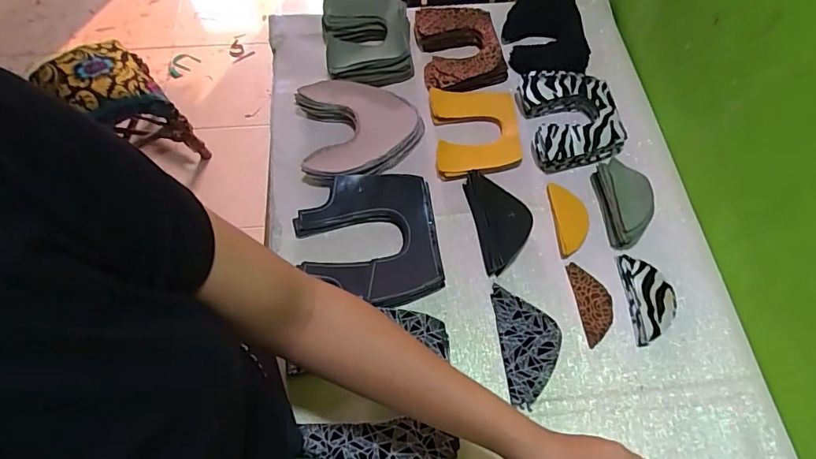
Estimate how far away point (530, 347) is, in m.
0.58
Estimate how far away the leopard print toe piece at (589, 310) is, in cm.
61.4
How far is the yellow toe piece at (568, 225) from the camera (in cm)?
65.7
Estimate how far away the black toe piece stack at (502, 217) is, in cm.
65.4
